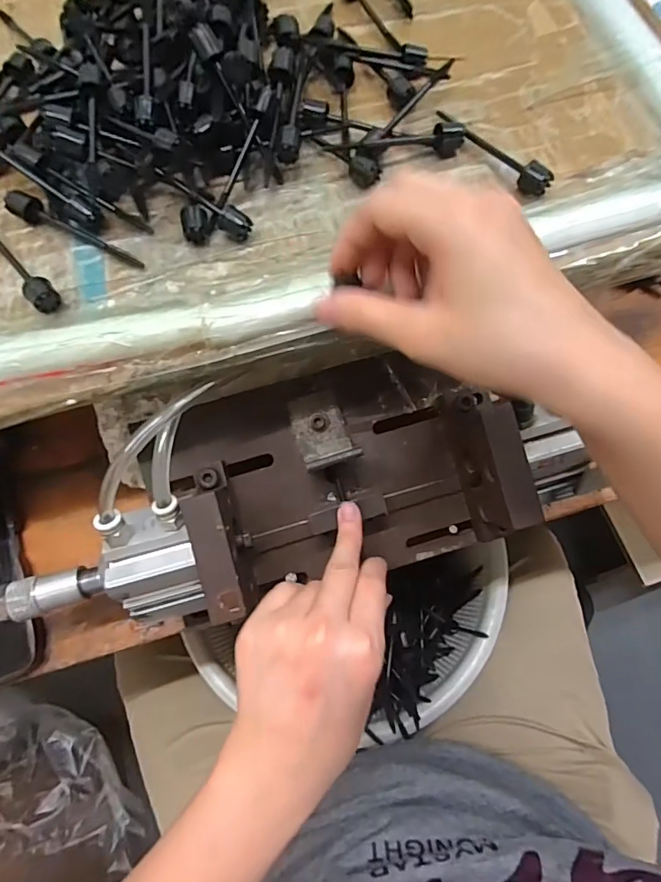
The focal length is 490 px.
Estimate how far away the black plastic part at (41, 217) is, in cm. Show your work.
Edge pixels: (10, 191), (143, 270)
Physical size ≈ 8.9 cm
Size in the image = √((143 - 10)² + (270 - 191)²) = 155 px
Distance from the camera = focal length · physical size / size in the image = 490 · 8.9 / 155 = 28.1 cm
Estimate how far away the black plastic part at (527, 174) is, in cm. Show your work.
Edge pixels: (440, 111), (542, 195)
Physical size ≈ 8.0 cm
Size in the image = √((542 - 440)² + (195 - 111)²) = 132 px
Distance from the camera = focal length · physical size / size in the image = 490 · 8.0 / 132 = 29.7 cm
